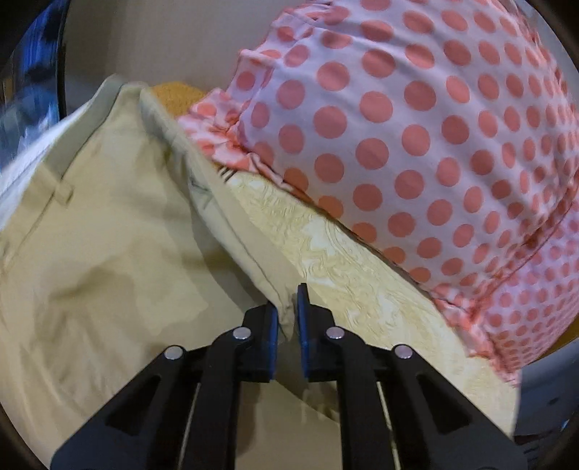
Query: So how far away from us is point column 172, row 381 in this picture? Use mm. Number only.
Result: 51
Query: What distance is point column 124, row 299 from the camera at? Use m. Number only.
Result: 0.100
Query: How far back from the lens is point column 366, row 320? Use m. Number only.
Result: 0.176
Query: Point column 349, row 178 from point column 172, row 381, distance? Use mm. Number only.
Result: 174
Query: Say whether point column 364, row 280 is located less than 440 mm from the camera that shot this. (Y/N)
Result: Y
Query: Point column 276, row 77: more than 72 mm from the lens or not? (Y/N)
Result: Y
